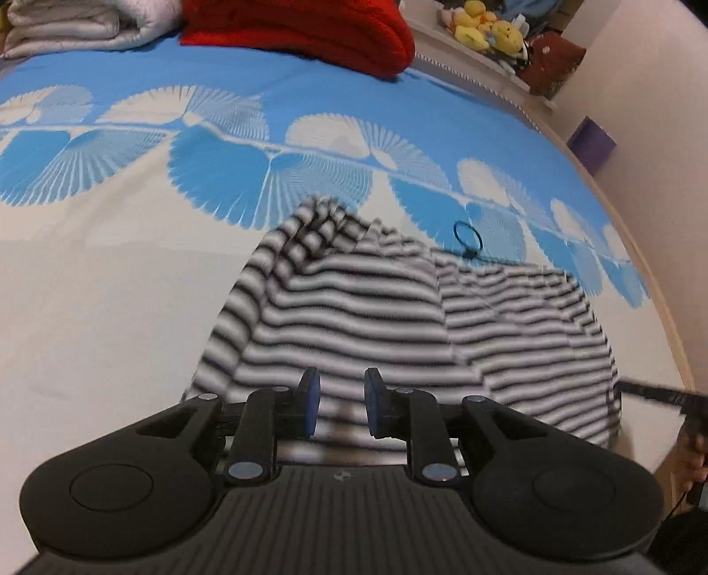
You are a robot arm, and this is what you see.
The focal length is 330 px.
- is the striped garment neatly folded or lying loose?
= It's lying loose and rumpled.
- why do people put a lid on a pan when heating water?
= A lid traps heat, so the water boils sooner.
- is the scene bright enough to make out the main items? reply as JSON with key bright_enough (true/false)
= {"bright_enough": true}
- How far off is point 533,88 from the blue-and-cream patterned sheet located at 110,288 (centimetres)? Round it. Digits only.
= 172
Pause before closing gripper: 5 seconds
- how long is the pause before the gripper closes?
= The pause is 5 seconds.
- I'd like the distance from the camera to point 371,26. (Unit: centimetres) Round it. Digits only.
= 56
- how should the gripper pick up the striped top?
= Pinch a raised fold, lift slowly.
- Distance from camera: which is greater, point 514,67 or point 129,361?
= point 514,67
